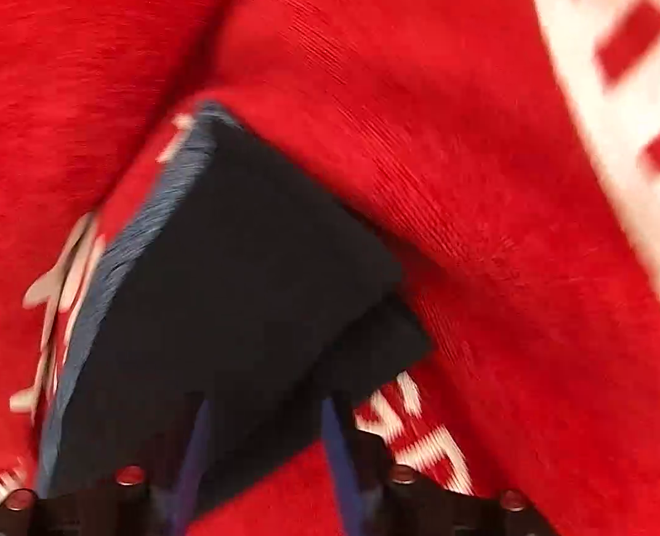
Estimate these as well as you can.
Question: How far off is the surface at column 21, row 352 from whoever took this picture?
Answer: Around 28.5 cm

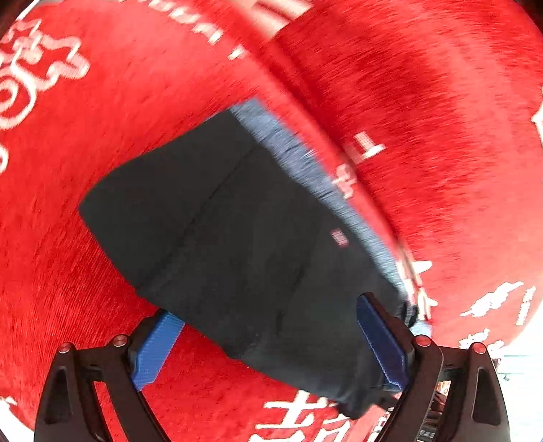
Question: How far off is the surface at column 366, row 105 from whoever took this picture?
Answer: Around 23.0 cm

